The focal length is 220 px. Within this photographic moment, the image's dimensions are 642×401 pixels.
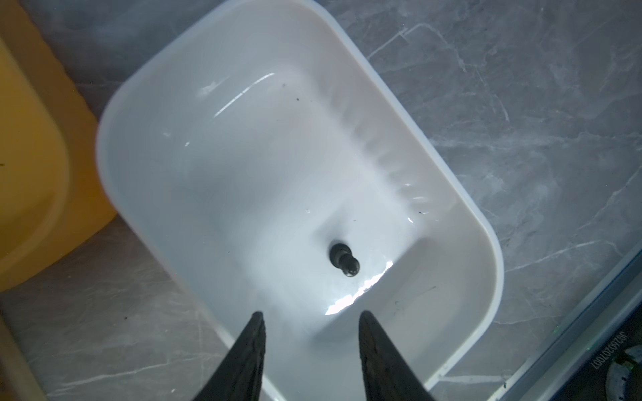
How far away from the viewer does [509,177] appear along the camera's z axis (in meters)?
0.212

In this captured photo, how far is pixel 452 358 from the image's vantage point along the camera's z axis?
0.137 m

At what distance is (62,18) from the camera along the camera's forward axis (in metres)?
0.188

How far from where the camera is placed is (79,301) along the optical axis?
18.4cm

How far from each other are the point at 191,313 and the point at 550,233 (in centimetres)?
33.6

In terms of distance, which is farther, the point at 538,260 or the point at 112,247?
the point at 538,260

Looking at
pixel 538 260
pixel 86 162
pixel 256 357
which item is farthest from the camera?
pixel 538 260

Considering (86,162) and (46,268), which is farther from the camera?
(46,268)

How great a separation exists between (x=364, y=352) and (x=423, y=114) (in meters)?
0.194

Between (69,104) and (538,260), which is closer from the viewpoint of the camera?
(69,104)

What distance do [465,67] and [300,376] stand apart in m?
0.281

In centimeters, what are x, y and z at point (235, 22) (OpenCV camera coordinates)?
(-4.8, -10.1, 14.0)

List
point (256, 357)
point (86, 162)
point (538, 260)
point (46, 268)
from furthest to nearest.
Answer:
1. point (538, 260)
2. point (46, 268)
3. point (86, 162)
4. point (256, 357)

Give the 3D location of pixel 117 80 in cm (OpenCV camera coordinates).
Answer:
(-16.6, -9.2, 19.0)

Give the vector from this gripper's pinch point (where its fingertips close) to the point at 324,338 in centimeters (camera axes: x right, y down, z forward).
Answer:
(1.0, 6.3, 9.9)

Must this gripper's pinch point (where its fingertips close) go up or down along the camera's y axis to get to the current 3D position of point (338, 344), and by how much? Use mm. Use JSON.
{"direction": "down", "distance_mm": 67}

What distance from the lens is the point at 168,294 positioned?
0.620 ft

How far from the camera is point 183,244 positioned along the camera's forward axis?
145mm

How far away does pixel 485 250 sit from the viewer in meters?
0.146

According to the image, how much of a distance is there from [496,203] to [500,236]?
1.16 inches

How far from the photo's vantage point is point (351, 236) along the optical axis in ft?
0.650

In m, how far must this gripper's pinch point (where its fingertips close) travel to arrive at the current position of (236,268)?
0.106

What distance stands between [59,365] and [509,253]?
1.310 feet

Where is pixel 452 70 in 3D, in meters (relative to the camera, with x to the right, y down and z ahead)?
(0.131, -0.111, 0.210)

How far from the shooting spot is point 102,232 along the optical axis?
0.611 feet

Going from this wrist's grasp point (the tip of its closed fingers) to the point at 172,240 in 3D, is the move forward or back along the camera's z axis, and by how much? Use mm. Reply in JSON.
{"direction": "forward", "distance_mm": 45}
